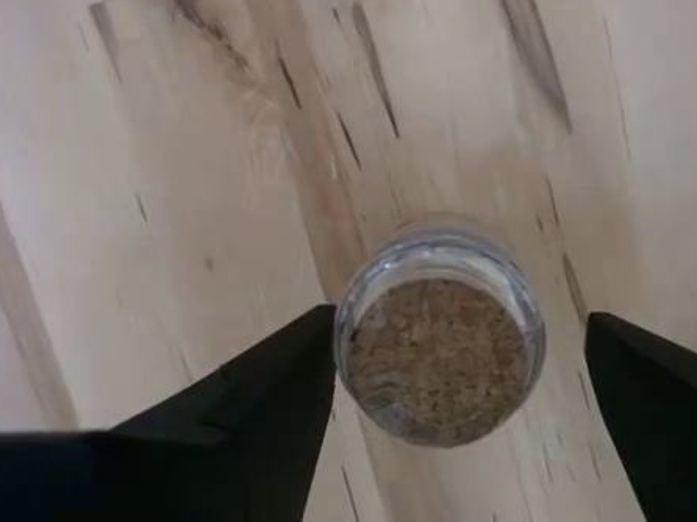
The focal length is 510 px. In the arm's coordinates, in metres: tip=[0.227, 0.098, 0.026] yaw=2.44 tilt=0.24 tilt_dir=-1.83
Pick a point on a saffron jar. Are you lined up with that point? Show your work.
Saffron jar: at (439, 332)
Spot straight below the gripper: (466, 331)
Offset right in the picture: about -0.005 m
Offset up in the picture: about 0.005 m
Picture right, in the arm's axes = (cos(yaw), sin(yaw)) = (cos(2.44), sin(2.44)) = (-0.764, 0.645)
Picture up, in the arm's axes = (-sin(yaw), cos(yaw)) = (-0.645, -0.764)
Move = offset right * picture right + offset up * picture up = -0.005 * (-0.764, 0.645) + 0.005 * (-0.645, -0.764) = (0.001, -0.007) m
Target = tip + move = (0.227, 0.098) + (0.001, -0.007) = (0.228, 0.091) m
Distance to move = sqrt(0.001^2 + (-0.007)^2) = 0.007 m
Lined up (within 0.02 m)? 0.007 < 0.02, so yes
